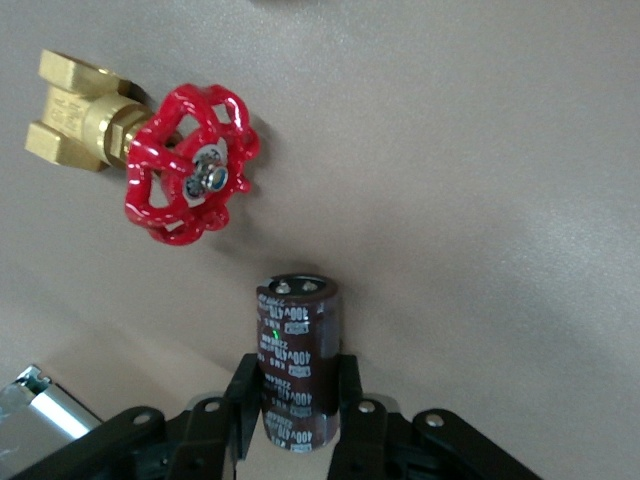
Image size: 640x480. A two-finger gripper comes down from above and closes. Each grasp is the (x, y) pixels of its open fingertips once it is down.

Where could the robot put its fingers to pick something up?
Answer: [[122, 121], [289, 210]]

